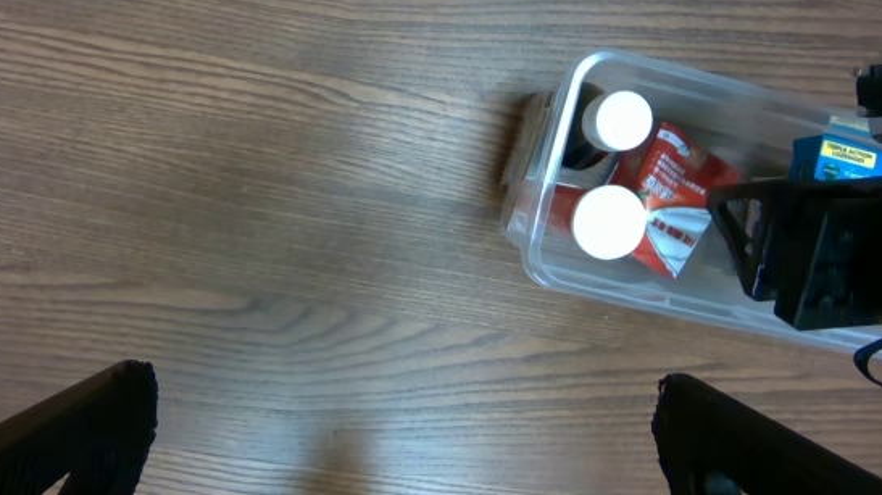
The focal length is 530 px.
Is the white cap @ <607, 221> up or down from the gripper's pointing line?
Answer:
down
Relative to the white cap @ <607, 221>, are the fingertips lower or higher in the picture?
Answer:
lower
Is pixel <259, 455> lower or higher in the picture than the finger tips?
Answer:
lower
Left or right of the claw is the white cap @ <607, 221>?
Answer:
right
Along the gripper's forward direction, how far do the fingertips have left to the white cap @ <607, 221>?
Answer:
around 14.3 cm
